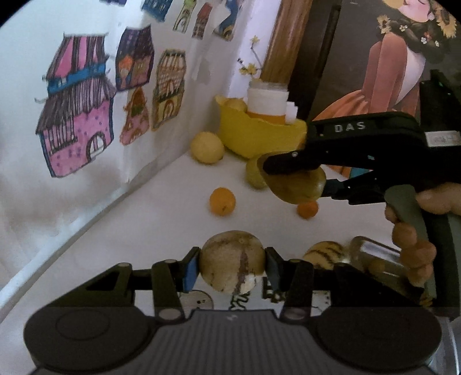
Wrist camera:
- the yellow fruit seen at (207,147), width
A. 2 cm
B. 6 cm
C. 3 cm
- B. 6 cm
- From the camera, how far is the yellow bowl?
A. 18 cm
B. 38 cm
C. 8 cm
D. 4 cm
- B. 38 cm
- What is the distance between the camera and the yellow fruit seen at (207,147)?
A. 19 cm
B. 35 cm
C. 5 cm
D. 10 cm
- B. 35 cm
